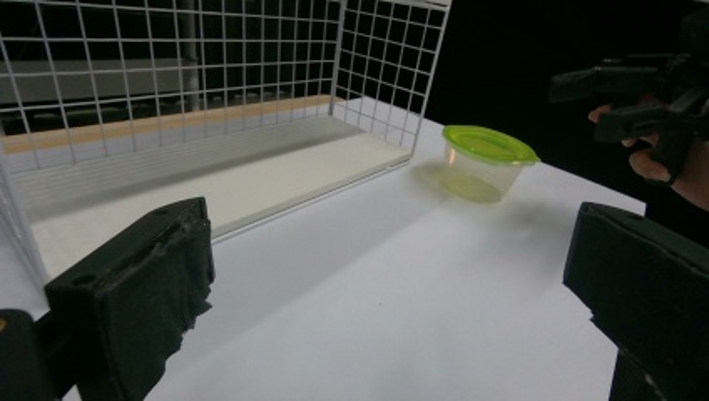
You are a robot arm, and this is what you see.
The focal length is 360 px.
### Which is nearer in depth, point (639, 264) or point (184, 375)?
It's point (639, 264).

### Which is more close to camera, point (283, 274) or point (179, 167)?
Point (283, 274) is in front.

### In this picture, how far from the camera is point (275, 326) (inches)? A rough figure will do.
About 9 inches.

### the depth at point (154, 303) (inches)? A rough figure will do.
About 3 inches.

